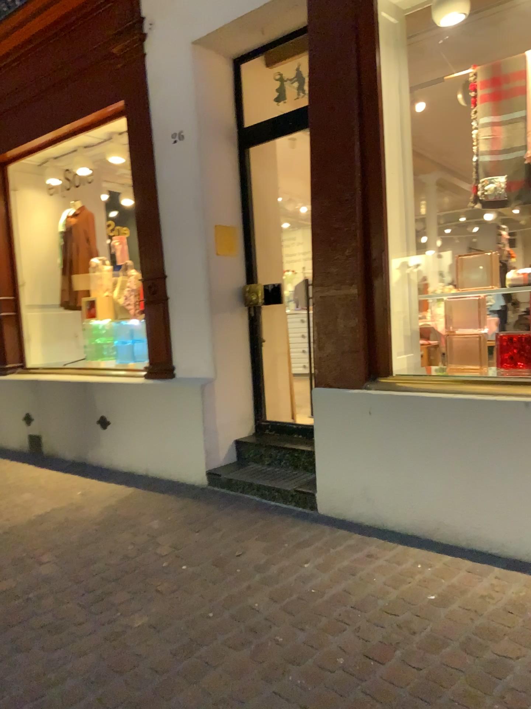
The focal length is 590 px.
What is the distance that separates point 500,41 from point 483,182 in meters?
1.68

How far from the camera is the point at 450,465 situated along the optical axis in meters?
2.73

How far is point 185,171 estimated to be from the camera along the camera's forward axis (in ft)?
13.0

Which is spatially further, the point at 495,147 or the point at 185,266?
the point at 185,266

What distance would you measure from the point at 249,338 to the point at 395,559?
2116mm

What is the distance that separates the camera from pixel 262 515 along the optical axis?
128 inches

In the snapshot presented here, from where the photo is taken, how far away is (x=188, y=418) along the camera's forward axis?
3951mm

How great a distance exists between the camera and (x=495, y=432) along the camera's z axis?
2574mm

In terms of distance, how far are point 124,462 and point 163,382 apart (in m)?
0.76

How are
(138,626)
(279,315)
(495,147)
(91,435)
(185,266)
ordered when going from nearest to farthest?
(138,626)
(495,147)
(185,266)
(279,315)
(91,435)

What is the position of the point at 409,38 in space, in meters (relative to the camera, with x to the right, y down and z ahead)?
(0.95, -2.00, 3.83)

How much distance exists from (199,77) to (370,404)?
97.4 inches

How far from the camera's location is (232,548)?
2859 millimetres

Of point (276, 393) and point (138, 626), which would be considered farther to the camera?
point (276, 393)

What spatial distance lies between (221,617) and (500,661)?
3.25 ft

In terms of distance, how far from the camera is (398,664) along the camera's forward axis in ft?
6.19

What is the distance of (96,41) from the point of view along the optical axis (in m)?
4.48

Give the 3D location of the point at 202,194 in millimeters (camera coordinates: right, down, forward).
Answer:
(-421, -1030, 3965)

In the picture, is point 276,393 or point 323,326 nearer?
point 323,326

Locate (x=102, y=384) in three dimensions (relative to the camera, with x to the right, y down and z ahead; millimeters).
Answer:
(-1269, 299, 4605)

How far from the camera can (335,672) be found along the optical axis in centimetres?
187

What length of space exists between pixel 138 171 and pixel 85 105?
37.3 inches

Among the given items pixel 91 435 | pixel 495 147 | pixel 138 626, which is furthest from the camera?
pixel 91 435
